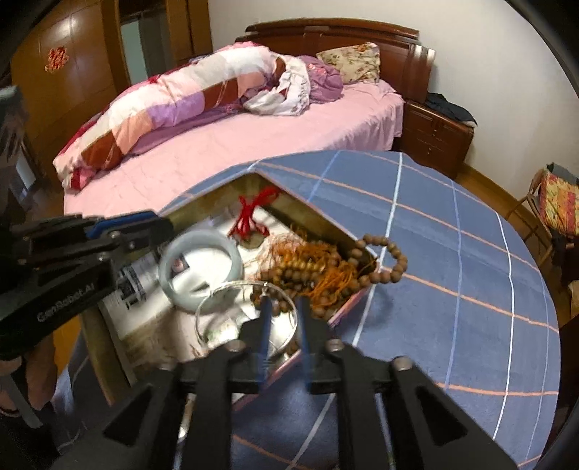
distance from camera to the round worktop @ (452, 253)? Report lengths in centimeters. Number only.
18.5
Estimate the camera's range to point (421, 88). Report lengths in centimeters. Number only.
101.3
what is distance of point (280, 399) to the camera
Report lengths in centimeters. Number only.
12.5
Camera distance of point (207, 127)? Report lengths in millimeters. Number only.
738
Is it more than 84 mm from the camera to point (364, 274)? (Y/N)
Y
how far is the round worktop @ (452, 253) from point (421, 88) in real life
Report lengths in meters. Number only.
1.594
